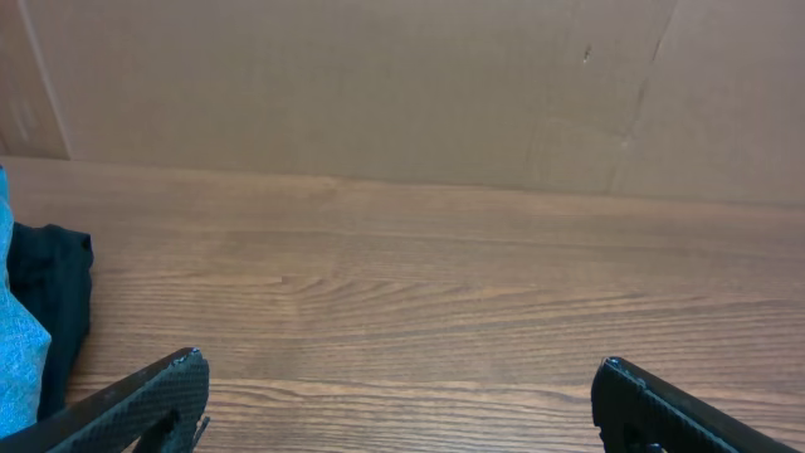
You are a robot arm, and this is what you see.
Query: Is the blue fabric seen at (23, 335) positioned less than 10 centimetres from the arm's fingertips? Write 1 for yes and 0 for no.
Result: 0
Query: Is the black garment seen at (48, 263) positioned less than 10 centimetres from the arm's fingertips? Write 1 for yes and 0 for no.
Result: 0
